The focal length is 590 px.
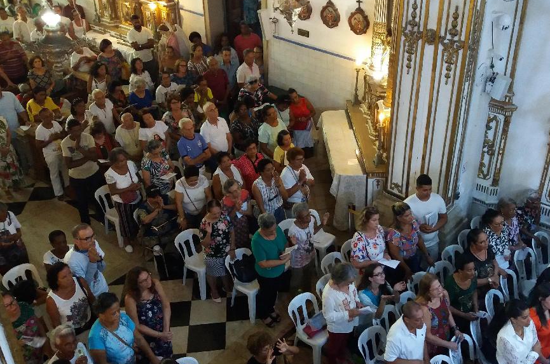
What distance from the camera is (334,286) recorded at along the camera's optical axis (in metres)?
4.63

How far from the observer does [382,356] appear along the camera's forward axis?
459 centimetres

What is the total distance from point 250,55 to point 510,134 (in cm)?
390

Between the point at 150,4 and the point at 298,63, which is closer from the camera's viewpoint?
the point at 298,63

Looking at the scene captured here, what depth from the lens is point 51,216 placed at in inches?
293

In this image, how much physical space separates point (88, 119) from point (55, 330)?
3.65 m

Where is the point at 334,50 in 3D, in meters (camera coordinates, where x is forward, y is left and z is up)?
(8.62, -0.86, 1.92)

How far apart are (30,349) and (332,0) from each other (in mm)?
5966

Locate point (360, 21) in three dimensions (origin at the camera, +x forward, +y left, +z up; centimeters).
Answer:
(792, -115, 216)

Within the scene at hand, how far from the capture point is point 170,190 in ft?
21.6

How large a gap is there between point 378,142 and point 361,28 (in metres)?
1.96

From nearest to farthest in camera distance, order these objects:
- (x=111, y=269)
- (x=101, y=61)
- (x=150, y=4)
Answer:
(x=111, y=269) < (x=101, y=61) < (x=150, y=4)

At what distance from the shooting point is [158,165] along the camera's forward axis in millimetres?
6287

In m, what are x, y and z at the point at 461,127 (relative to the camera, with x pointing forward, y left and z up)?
(5.79, -1.84, 0.54)

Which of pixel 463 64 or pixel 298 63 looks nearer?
pixel 463 64

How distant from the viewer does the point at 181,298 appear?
6.09 meters

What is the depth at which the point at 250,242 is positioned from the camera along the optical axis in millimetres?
5973

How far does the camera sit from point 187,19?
1068 centimetres

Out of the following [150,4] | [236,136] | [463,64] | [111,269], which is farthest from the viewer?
[150,4]

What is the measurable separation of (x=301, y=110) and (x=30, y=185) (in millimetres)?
3794

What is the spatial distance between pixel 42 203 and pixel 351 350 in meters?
4.60

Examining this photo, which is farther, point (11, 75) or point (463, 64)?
point (11, 75)

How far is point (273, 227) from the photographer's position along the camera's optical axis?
5.17 meters
